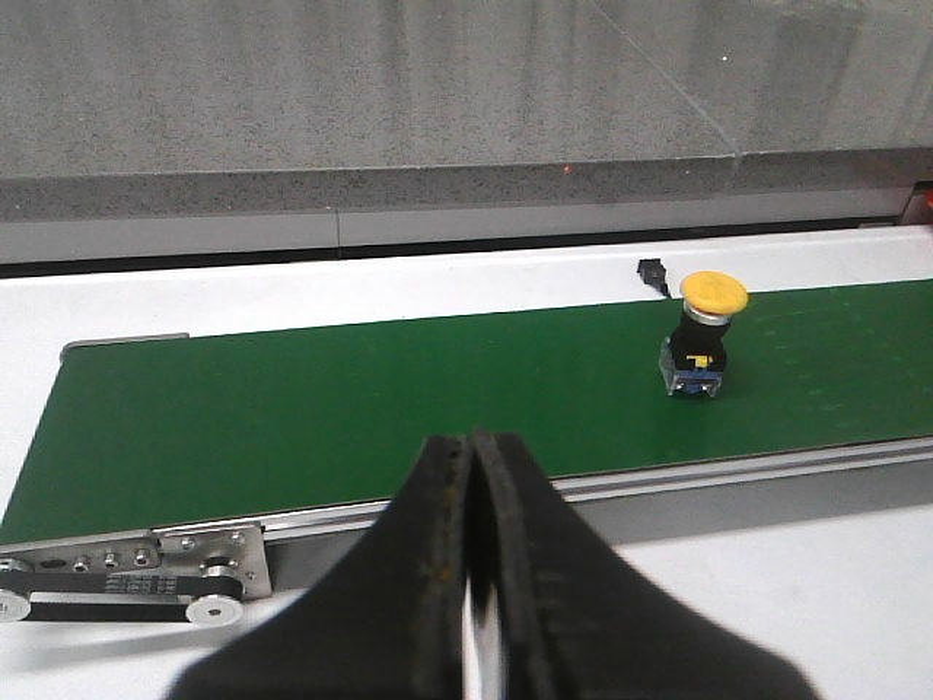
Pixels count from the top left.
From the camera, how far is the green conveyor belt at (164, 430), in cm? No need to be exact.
41 cm.

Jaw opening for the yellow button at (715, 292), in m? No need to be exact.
0.04 m.

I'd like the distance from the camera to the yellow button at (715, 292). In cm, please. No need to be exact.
41 cm.

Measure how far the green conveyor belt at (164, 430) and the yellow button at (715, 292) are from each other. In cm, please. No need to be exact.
33 cm.

